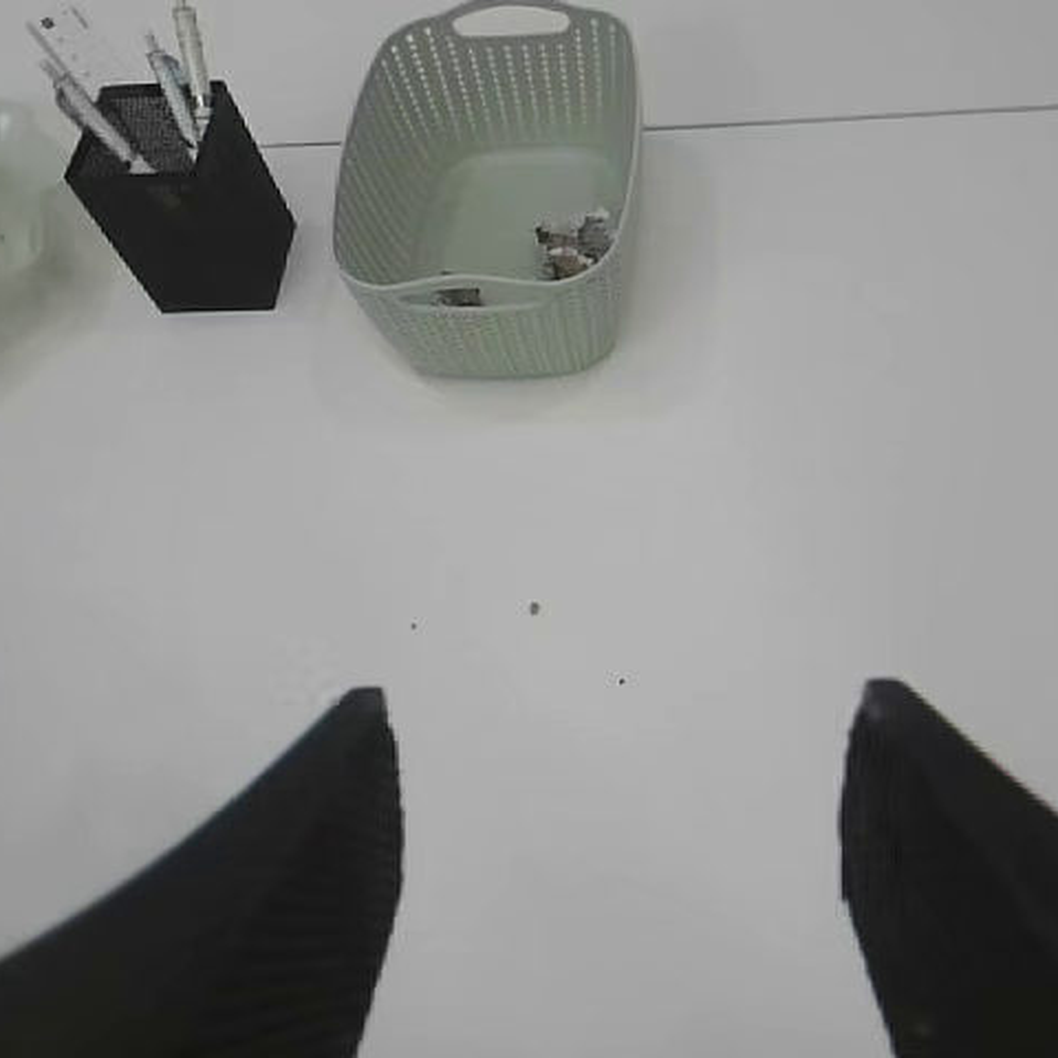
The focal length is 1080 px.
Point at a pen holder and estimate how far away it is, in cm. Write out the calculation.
Position in the image: (203, 230)
Edge pixels: (109, 237), (261, 161)
Size in the image = √((261 − 109)² + (237 − 161)²) = 170 px
Real size ≈ 9.3 cm
Distance = focal length × real size / size in the image = 1080 × 9.3 / 170 = 59.1 cm
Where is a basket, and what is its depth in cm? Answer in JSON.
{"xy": [481, 137], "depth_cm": 68.7}
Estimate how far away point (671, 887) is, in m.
0.462
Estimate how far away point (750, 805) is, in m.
0.475
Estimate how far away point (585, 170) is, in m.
0.682
